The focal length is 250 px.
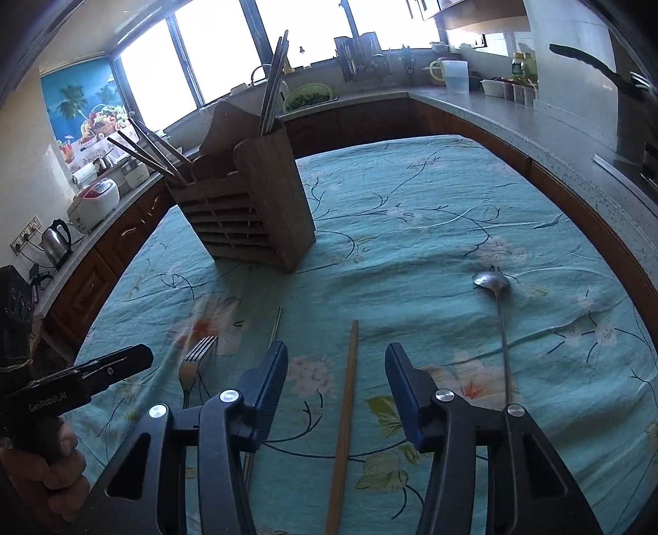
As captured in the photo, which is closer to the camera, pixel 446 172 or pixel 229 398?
pixel 229 398

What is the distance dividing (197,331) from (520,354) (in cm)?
29.2

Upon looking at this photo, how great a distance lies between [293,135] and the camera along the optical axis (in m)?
1.120

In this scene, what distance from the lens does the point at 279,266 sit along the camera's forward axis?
0.894ft

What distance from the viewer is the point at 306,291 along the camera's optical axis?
0.238 metres

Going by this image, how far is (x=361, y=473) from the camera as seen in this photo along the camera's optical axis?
12.0 centimetres

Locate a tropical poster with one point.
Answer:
(82, 107)

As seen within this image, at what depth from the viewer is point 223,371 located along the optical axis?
0.195 meters

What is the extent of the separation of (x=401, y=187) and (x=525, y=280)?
21.5cm

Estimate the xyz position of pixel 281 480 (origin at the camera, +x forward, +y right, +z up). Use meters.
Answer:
(0.124, -0.034, -0.129)

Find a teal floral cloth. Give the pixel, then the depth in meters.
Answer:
[432,230], 0.254 meters

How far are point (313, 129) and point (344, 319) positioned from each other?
3.939ft

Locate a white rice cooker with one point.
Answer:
(93, 203)

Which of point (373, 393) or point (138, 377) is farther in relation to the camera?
point (138, 377)

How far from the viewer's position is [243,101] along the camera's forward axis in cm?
137.2

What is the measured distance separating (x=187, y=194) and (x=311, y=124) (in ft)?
3.569

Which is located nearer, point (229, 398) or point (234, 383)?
point (229, 398)

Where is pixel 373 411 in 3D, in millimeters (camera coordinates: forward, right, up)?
(147, 25, -84)

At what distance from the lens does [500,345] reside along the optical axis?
150mm

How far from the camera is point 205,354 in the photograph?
0.211 metres

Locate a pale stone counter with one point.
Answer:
(485, 110)

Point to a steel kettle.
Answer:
(56, 243)
